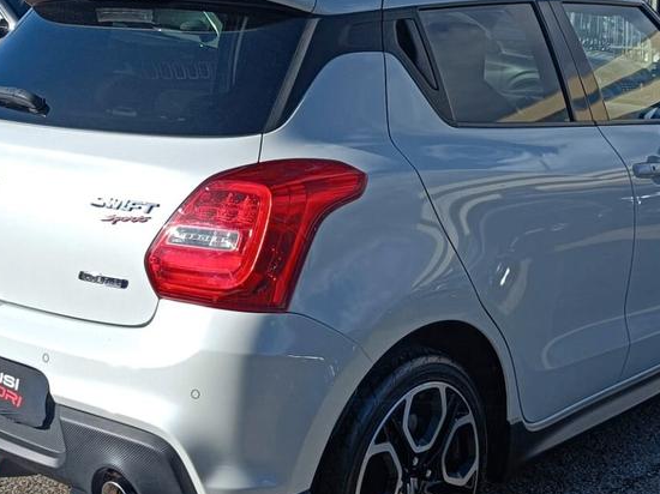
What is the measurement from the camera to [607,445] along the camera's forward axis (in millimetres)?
4320

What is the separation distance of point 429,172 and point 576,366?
3.17 ft

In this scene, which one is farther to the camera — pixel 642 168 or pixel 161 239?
pixel 642 168

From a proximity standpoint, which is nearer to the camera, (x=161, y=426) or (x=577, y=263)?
(x=161, y=426)

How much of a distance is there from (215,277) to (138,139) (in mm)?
472

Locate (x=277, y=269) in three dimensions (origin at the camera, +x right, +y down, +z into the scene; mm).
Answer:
(-121, 50, 2649)

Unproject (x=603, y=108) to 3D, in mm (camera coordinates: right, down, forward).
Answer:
(915, -467, 3857)

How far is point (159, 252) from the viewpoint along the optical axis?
8.85 ft

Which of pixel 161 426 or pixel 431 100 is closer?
pixel 161 426

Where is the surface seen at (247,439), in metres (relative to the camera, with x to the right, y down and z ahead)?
(-0.19, 0.43, 2.64)

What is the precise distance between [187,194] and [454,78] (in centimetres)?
99

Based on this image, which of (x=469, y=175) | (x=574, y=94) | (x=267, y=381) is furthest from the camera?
(x=574, y=94)

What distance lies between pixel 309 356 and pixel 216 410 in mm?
245

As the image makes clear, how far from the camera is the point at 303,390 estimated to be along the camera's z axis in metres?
2.68

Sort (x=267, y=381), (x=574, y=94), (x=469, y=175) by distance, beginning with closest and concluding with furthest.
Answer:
(x=267, y=381)
(x=469, y=175)
(x=574, y=94)

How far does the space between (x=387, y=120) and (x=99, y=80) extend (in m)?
0.81

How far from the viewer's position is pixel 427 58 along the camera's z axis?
324 centimetres

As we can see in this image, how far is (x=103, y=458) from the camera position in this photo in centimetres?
272

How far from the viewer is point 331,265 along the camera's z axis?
2.73 m

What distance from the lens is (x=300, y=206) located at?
2.70m

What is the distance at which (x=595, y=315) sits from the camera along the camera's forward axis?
12.0 feet

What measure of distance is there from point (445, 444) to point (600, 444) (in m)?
1.35

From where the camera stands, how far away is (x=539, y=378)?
3.46 metres
